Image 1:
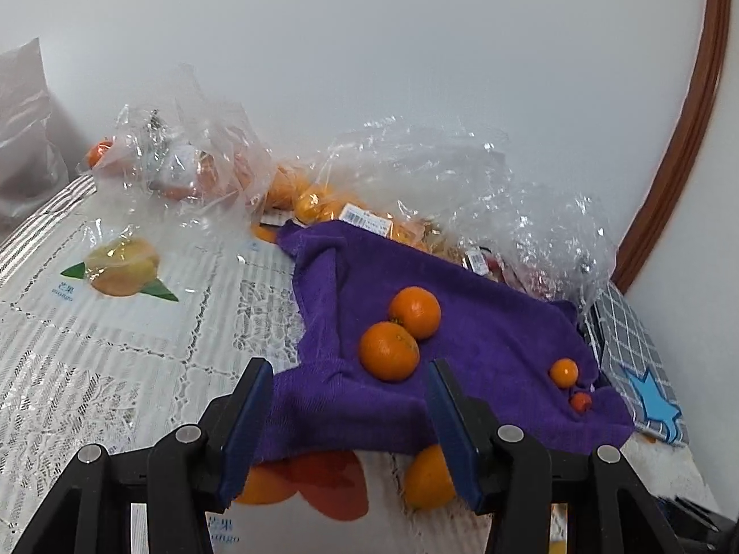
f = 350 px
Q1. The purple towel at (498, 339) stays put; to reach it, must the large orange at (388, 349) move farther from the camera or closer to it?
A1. Farther

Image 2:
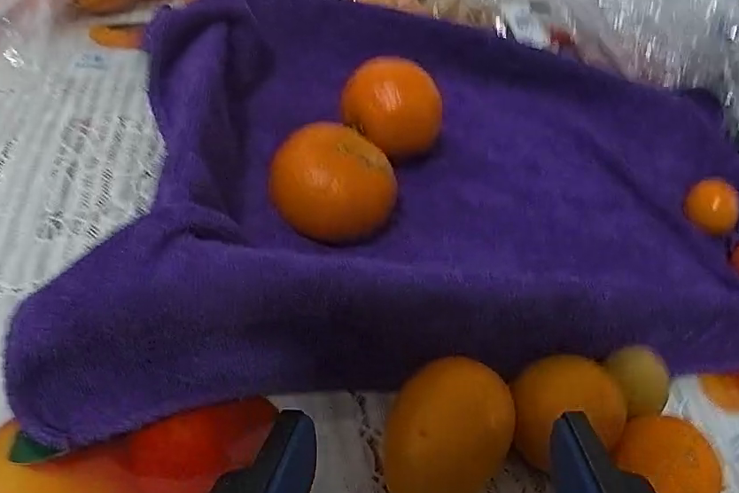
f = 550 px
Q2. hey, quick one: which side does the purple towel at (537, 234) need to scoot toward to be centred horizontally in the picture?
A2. Left

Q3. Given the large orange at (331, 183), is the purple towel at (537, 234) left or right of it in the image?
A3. Right

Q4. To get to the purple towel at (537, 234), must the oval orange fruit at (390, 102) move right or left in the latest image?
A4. Right

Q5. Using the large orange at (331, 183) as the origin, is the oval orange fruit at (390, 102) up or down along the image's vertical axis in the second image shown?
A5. Up

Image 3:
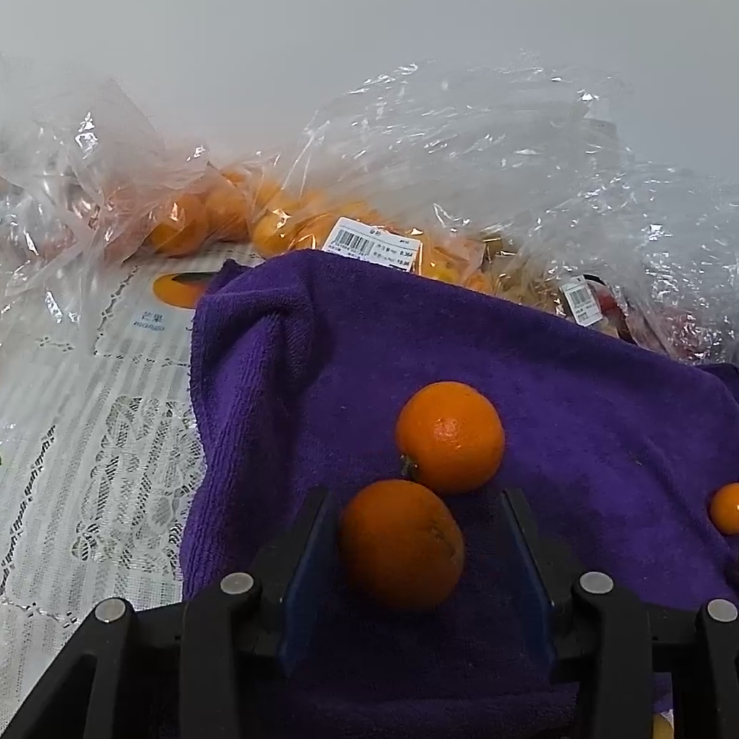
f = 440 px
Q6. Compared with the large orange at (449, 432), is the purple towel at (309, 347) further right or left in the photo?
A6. Left

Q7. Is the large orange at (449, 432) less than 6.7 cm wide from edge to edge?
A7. Yep

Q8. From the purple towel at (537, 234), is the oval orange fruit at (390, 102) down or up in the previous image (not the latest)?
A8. Up

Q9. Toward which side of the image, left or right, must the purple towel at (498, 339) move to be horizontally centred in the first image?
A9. Left

